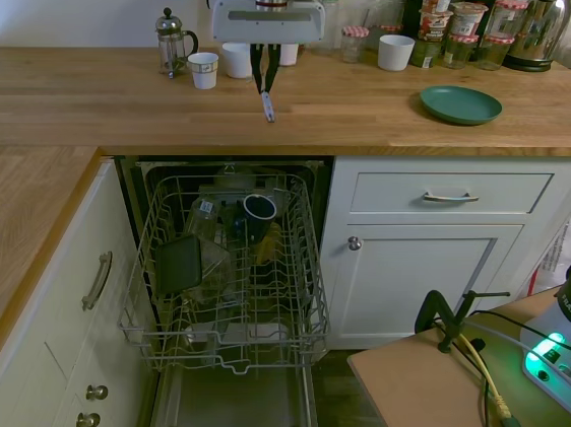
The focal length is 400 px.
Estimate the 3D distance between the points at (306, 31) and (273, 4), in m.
0.080
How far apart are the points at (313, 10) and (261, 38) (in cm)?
9.9
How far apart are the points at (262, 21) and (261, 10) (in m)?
0.018
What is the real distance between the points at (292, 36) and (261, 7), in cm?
7.4
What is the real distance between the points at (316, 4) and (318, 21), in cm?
3.1
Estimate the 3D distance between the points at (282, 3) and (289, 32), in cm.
5.3
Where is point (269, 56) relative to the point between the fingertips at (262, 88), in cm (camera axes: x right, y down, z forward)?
1.1, -4.8, -4.7
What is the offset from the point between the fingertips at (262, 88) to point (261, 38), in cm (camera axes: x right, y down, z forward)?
-0.5, -7.1, -7.5
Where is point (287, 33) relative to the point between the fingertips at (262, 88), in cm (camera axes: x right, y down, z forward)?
4.0, -7.9, -7.5
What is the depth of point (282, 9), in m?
0.690
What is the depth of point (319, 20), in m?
0.701
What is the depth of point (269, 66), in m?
0.750
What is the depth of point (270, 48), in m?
0.731
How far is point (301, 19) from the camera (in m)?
0.701
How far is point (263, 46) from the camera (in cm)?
72.7
